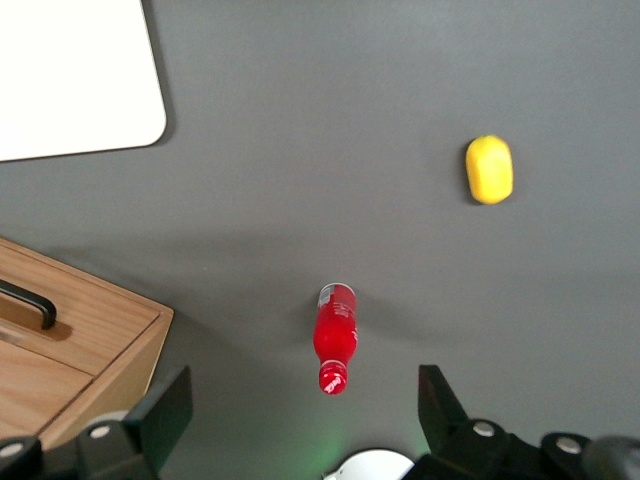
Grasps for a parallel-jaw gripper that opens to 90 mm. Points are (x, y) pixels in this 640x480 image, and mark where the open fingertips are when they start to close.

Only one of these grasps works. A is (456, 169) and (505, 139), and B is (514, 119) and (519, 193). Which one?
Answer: A

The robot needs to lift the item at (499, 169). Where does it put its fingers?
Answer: [[447, 174], [521, 161]]

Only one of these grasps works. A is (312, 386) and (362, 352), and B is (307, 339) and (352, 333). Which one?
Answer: A

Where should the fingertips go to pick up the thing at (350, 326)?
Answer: [[310, 355], [356, 356]]

